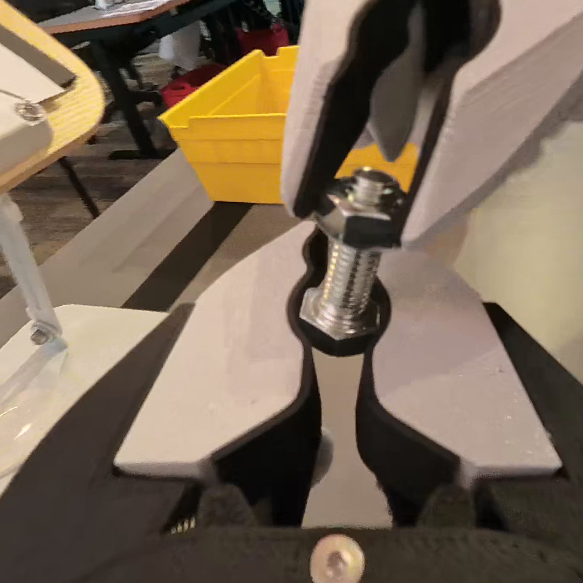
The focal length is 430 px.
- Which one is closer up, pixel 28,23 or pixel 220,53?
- I'd say pixel 28,23.
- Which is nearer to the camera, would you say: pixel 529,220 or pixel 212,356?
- Pixel 212,356, I think.
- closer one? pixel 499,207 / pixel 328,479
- Looks like pixel 328,479.
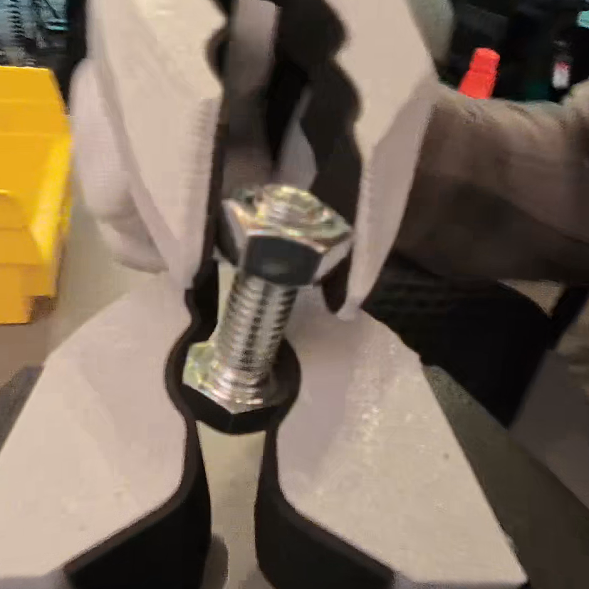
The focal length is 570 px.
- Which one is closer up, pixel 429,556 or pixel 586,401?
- I'd say pixel 429,556.
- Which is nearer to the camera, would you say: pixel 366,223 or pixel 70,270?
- Pixel 366,223, I think.
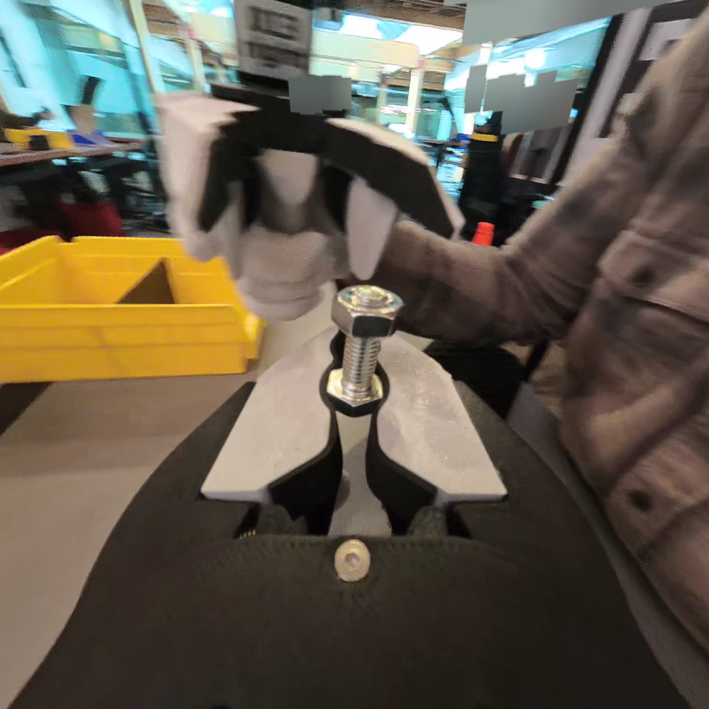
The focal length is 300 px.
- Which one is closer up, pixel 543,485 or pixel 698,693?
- I'd say pixel 543,485.
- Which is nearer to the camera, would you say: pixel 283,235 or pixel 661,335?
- Pixel 283,235, I think.
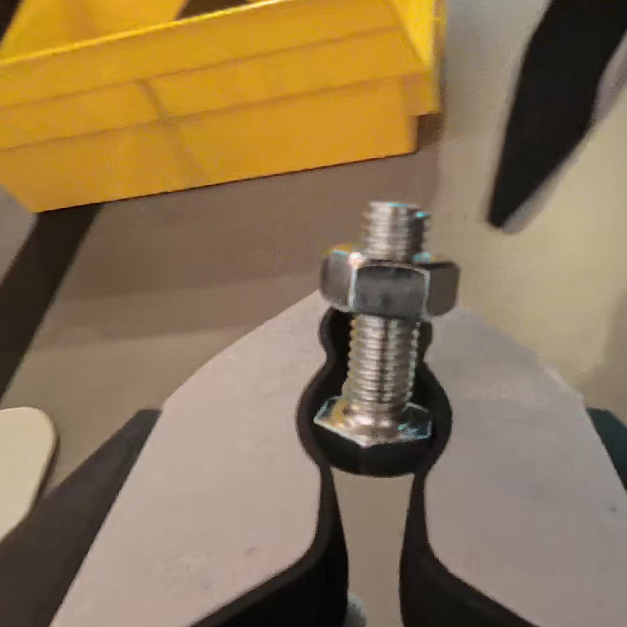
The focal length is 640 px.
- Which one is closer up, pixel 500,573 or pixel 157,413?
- I'd say pixel 500,573.
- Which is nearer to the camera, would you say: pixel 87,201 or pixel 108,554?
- Pixel 108,554, I think.
